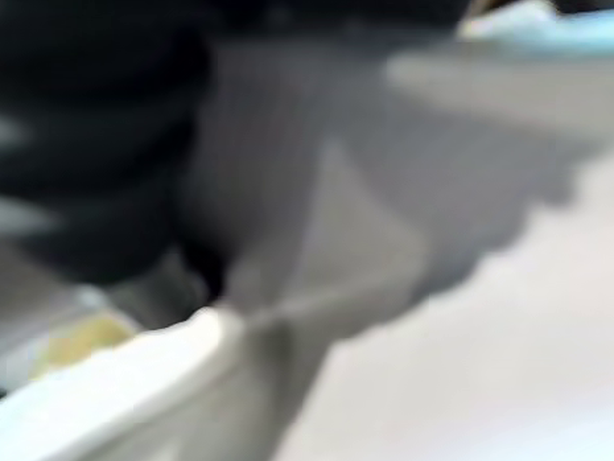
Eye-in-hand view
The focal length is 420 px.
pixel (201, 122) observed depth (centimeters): 8.5
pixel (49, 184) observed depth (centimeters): 5.8
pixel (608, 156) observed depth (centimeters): 10.5
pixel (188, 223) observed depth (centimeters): 10.2
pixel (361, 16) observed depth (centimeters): 7.4
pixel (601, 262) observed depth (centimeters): 11.5
